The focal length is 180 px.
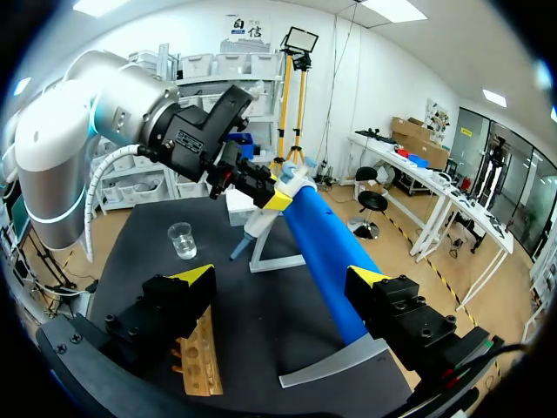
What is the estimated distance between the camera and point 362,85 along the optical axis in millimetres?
2152

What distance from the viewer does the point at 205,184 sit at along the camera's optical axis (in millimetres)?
1821

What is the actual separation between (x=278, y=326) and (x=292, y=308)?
0.054 m

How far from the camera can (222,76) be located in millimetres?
1291

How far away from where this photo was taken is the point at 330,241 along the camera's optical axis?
178mm

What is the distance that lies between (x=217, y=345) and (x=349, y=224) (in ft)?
6.017

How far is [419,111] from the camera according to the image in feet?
8.496

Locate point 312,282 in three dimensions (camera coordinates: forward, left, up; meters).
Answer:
(0.410, -0.071, -0.191)

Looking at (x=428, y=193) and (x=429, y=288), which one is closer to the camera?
(x=429, y=288)

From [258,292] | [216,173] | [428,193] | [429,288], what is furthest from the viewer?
[428,193]

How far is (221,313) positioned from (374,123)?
10.367 ft

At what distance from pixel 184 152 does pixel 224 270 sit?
0.340m

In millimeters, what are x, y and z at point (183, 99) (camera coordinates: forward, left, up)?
(1255, 871, 909)

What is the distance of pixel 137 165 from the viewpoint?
58.80 inches

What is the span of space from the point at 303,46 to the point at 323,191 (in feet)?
5.995

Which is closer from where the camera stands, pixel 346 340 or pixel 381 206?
pixel 346 340

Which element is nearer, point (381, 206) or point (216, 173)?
point (216, 173)

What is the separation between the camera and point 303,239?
0.223 meters

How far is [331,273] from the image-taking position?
0.166 meters

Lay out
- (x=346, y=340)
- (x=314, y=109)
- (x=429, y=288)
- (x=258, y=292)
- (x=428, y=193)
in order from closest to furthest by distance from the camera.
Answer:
(x=346, y=340) → (x=258, y=292) → (x=429, y=288) → (x=314, y=109) → (x=428, y=193)

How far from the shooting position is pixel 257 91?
135.6 centimetres

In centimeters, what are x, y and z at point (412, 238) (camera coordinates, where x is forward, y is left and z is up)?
(169.9, -150.1, -40.2)

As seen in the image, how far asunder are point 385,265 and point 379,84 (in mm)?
2649
